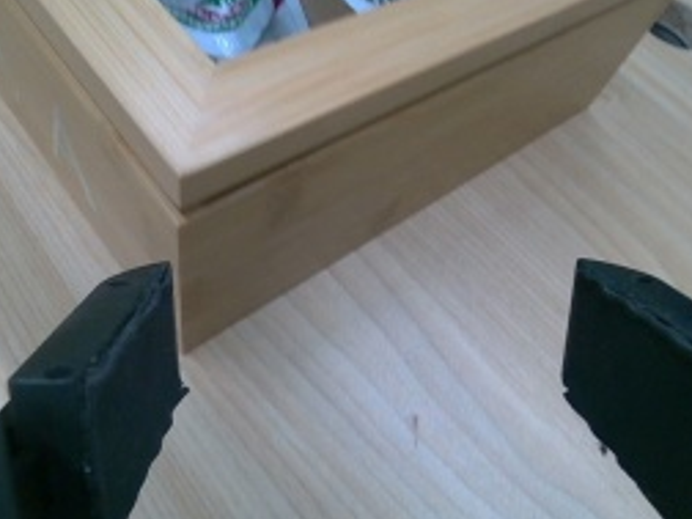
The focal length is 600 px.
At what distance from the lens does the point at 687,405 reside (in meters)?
0.072

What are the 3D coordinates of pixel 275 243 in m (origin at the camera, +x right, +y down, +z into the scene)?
(-0.020, -0.005, 0.169)

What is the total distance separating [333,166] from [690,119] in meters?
0.240

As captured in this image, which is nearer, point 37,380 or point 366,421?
point 37,380

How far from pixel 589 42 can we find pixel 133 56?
0.165 metres

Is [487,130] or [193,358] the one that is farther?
[487,130]

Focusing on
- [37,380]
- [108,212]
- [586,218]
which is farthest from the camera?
[586,218]

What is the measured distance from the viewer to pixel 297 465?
0.587ft

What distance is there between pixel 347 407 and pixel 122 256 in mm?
86

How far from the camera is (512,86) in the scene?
201mm

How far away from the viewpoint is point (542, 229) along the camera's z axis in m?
0.249

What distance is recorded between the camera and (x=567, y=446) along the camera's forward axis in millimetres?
202

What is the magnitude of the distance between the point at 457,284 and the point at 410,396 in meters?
0.049

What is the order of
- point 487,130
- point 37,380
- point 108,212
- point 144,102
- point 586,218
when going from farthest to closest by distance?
point 586,218 > point 487,130 > point 108,212 > point 144,102 > point 37,380

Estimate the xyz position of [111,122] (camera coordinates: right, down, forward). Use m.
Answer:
(-0.054, -0.032, 0.135)

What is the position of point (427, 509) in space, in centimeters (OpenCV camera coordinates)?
(2.4, 7.5, 18.1)

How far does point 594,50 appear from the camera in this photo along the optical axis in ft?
0.753

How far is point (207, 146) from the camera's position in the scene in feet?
0.398

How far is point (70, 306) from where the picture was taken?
187 mm

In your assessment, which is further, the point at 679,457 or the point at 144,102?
the point at 144,102

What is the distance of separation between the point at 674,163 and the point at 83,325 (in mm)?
291

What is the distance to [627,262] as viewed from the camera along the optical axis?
250 mm

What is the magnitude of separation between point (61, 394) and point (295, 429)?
130mm
